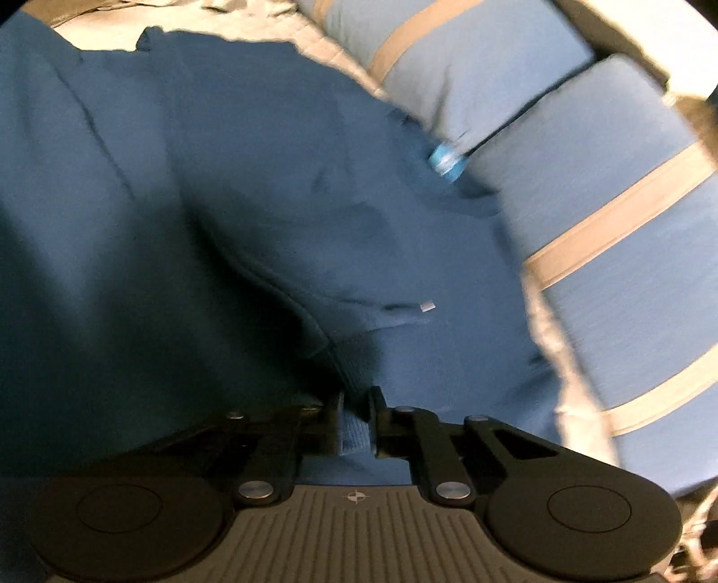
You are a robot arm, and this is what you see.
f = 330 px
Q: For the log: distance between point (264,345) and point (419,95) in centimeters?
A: about 40.2 centimeters
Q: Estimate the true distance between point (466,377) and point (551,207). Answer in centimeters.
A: about 23.5 centimeters
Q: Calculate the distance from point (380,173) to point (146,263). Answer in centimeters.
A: about 21.0 centimeters
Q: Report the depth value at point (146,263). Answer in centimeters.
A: about 13.1 centimeters
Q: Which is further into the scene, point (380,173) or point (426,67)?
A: point (426,67)
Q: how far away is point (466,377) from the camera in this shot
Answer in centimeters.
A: about 21.7 centimeters
